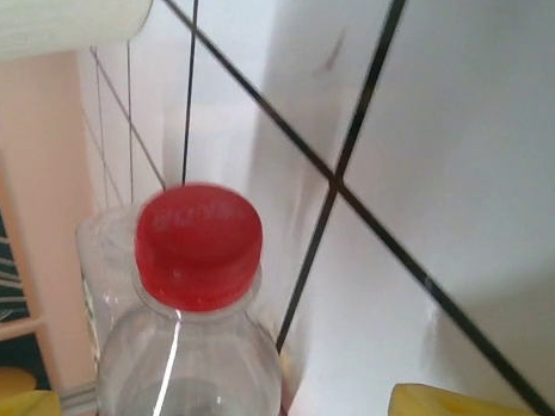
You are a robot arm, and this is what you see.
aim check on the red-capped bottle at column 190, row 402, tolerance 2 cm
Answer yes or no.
No.
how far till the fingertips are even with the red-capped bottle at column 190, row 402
Approx. 3.2 cm.
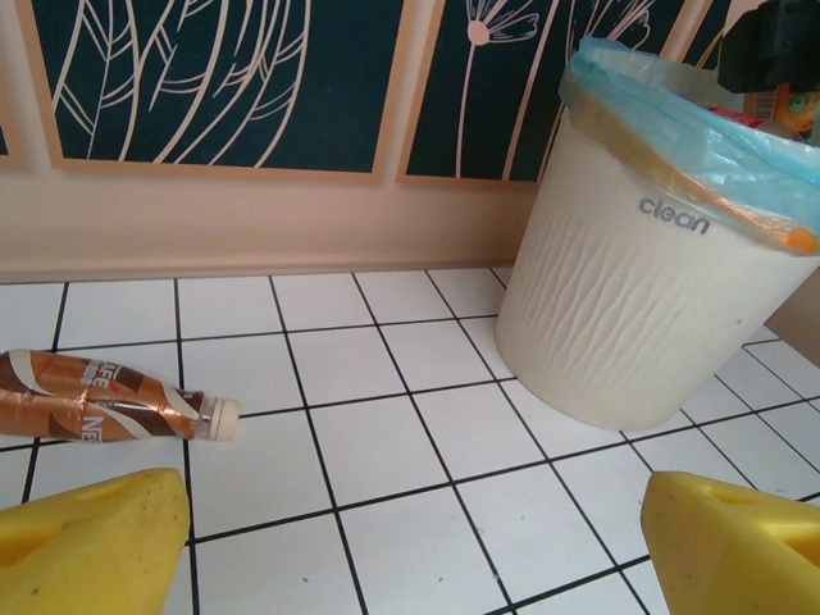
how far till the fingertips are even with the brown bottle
Approx. 21.7 cm.
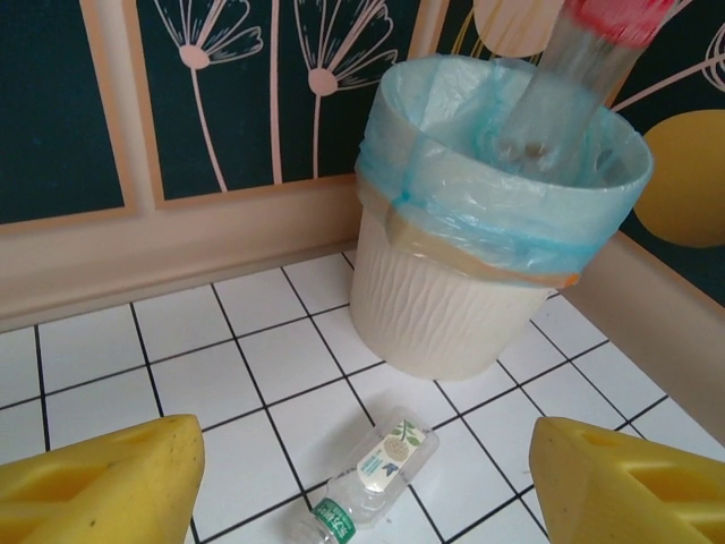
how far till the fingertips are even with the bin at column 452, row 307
Approx. 31.2 cm.
